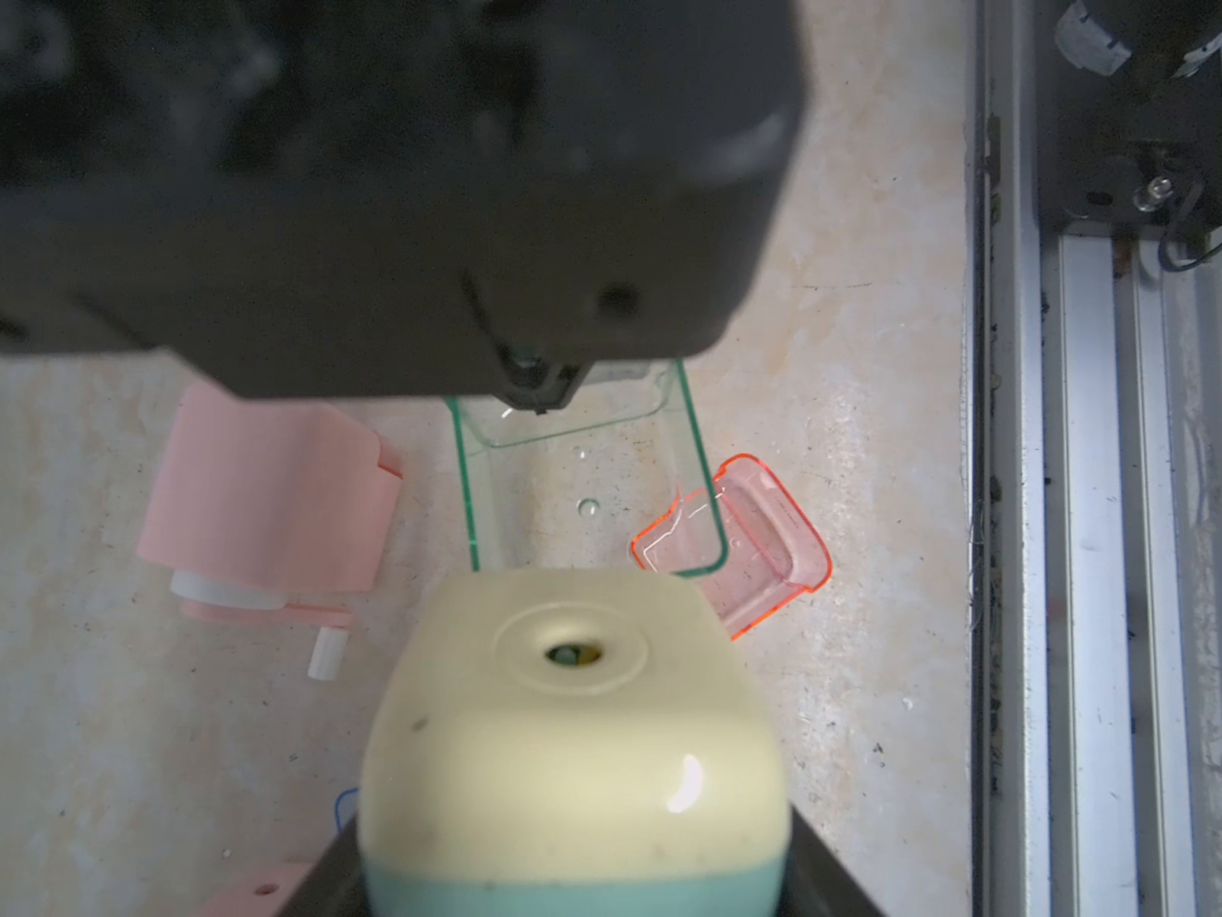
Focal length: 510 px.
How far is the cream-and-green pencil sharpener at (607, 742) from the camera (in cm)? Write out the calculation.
Actual span ≈ 4.6 cm
Edges: (369, 742), (777, 742)
Span in pixels = 777 - 369 = 408 px
Distance from the camera = focal length · actual span / span in pixels = 510 · 4.6 / 408 = 5.8 cm
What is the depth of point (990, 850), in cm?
19.4
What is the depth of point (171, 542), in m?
0.160
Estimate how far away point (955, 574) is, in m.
0.211
